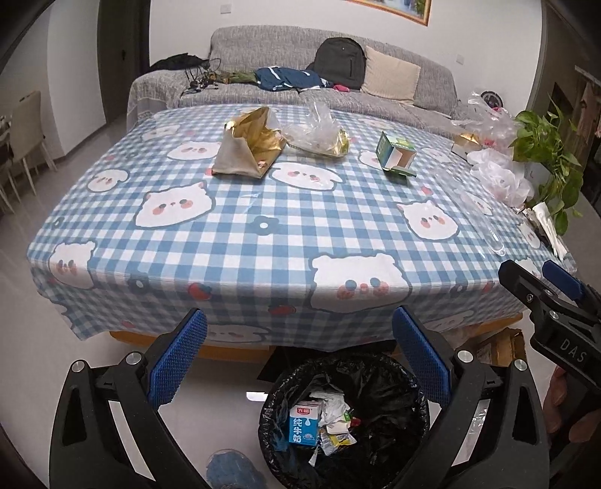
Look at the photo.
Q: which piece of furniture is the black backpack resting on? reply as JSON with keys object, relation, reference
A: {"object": "black backpack", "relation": "on", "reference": "sofa"}
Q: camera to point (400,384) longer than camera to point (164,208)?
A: Yep.
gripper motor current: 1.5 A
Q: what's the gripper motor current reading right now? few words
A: It's 1.5 A
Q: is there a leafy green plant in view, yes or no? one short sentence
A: Yes, there's a leafy green plant on the right.
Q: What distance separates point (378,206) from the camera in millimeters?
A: Approx. 291 mm.
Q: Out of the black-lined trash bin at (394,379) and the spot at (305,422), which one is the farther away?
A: The spot at (305,422).
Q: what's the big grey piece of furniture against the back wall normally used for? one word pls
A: Sitting
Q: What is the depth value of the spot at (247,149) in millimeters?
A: Approx. 265 mm.
